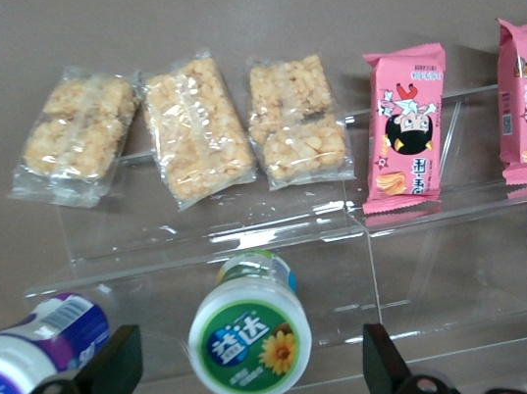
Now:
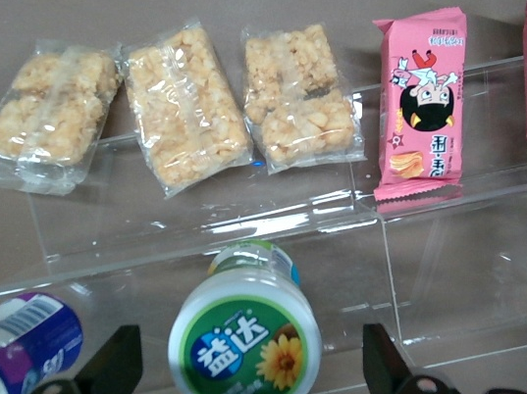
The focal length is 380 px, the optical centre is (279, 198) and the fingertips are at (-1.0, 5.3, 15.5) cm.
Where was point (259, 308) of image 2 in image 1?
[262, 310]
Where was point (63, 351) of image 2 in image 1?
[94, 343]
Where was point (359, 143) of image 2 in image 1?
[350, 164]
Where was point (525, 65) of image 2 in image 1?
[499, 94]
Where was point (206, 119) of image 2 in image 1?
[215, 141]
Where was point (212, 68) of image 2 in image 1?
[220, 95]
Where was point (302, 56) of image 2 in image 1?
[300, 84]
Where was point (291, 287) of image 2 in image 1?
[288, 293]
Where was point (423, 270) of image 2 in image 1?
[408, 275]
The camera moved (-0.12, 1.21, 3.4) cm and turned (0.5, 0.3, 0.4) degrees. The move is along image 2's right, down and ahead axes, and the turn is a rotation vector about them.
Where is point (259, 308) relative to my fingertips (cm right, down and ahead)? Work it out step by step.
Same point in image 1: (262, 310)
Lens distortion: small
Corrected for the turn = (262, 310) rotated by (-0.5, -0.3, -0.4) degrees = (261, 314)
Disparity in y = 314 - 308 = 6 px, too small to triangulate
Estimated depth ≈ 13.2 cm
Right of the camera = (x - centre x) · depth / focal length = (259 - 279) · 13.2 / 380 = -0.7 cm
Down from the camera = (y - centre y) · depth / focal length = (308 - 198) · 13.2 / 380 = 3.8 cm
From the fingertips = (right, down, depth) - fingertips = (-0.7, 3.8, 13.2) - (-1.0, 5.3, 15.5) = (0.3, -1.5, -2.3) cm
If I closed now, would that point be between the fingertips? maybe
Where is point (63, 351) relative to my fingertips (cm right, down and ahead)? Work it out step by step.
Same point in image 1: (94, 343)
Lens distortion: small
Corrected for the turn = (94, 343) rotated by (-0.5, -0.3, -0.4) degrees = (92, 348)
Disparity in x = 92 - 63 = 29 px
Pixels from centre = 92 - 279 = -187 px
Depth = (focal length · move right - pixels from centre · move ahead) / disparity = (380 · (-0.12) - (-187) · 3.4) / 29 = (-45.6 - (-635.8)) / 29 = 590.2 / 29 = 20.4 cm
Right of the camera ≈ -11.8 cm
Down from the camera ≈ 8.3 cm
From the fingertips = (right, down, depth) - fingertips = (-11.8, 8.3, 20.4) - (-1.0, 5.3, 15.5) = (-10.8, 3.0, 4.9) cm
If I closed now, would that point be between the fingertips? no
